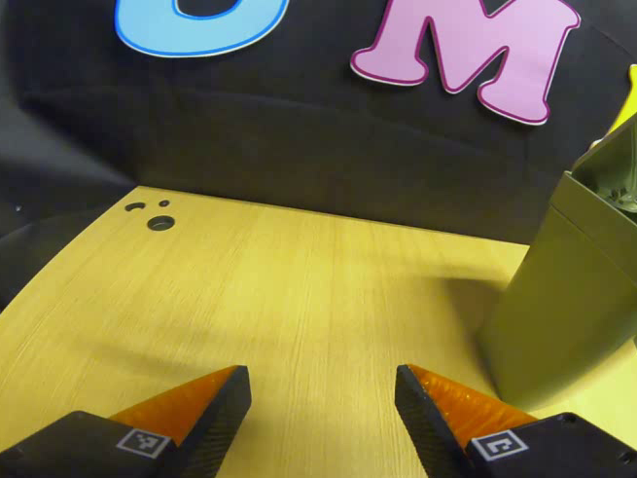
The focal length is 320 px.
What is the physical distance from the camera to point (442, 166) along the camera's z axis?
52.5cm

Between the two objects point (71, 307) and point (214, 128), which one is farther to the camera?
point (214, 128)

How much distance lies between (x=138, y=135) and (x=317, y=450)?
61.9 cm

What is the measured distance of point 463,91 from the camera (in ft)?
1.331

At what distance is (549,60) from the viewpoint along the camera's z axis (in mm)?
327

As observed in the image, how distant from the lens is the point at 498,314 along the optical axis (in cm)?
36.8

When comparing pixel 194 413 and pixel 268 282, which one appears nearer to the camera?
pixel 194 413

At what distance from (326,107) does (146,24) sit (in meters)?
0.346

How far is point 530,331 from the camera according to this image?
289 mm

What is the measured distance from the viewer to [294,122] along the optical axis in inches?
18.76

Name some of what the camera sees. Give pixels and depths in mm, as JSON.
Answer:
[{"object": "wooden worktop", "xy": [300, 294], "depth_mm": 454}, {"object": "olive-green garbage bin", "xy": [583, 304], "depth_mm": 212}]

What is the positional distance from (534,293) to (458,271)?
274 mm

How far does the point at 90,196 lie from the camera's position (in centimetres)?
55.8

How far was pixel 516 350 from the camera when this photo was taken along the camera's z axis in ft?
1.003

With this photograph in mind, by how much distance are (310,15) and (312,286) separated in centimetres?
46.9

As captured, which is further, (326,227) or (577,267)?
(326,227)

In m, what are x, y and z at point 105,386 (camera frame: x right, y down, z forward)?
(-0.237, 0.187, 0.250)

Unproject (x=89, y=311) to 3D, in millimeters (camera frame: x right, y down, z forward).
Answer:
(-314, 113, 334)
